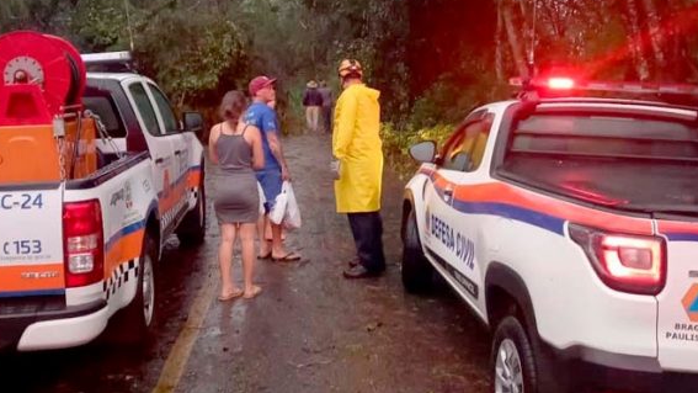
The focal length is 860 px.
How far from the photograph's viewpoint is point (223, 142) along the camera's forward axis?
271 inches

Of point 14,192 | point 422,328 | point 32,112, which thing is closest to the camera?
point 14,192

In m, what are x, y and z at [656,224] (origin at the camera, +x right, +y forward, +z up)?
(1.15, 3.26, -0.11)

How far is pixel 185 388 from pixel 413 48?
18955 millimetres

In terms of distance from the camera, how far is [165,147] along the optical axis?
25.6 ft

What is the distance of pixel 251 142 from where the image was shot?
6.95 metres

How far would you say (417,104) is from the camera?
75.6ft

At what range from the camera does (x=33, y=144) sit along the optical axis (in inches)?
197

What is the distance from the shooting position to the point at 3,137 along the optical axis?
16.3 ft

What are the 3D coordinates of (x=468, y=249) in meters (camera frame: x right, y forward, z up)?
(0.70, 5.10, -0.31)

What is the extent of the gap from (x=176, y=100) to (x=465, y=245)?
847 inches

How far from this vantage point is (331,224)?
1090 centimetres

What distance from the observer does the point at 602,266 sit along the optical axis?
3296 millimetres

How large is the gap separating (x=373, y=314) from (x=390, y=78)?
19236mm

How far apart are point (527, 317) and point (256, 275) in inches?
181

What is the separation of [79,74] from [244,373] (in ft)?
7.39

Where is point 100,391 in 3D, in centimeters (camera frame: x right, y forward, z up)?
(-151, 514, -118)

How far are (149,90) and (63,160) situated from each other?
3.51 m

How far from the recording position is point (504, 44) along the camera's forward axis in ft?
55.4

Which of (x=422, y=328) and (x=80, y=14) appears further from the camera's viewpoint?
(x=80, y=14)

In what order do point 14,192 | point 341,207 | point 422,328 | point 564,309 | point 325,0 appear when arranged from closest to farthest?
point 564,309 → point 14,192 → point 422,328 → point 341,207 → point 325,0

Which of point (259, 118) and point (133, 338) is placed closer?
point (133, 338)

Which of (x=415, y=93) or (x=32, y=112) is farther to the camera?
(x=415, y=93)
